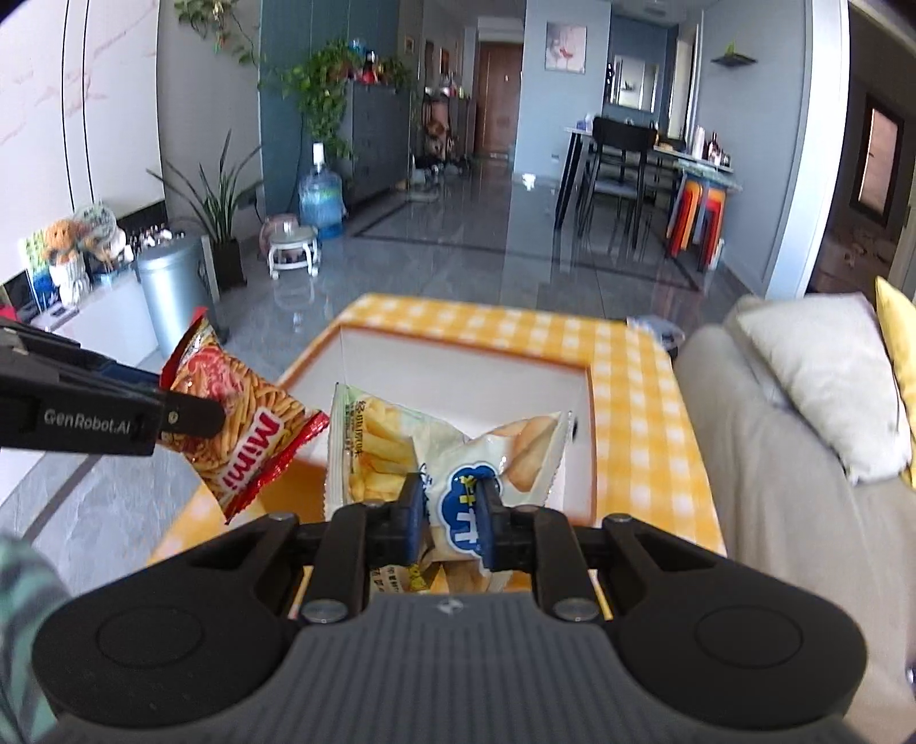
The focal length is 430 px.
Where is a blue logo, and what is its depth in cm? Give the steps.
Pixel: (456, 507)
Edge pixels: (456, 549), (472, 466)
Span in pixels = sqrt((472 - 456)^2 + (549 - 466)^2) = 85 px
Real span: about 2.8 cm
Distance = focal length * real span / span in pixels = 430 * 2.8 / 85 = 14.2 cm
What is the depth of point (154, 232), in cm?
128.9
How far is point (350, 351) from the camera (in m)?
0.491
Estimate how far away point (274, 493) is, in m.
0.343
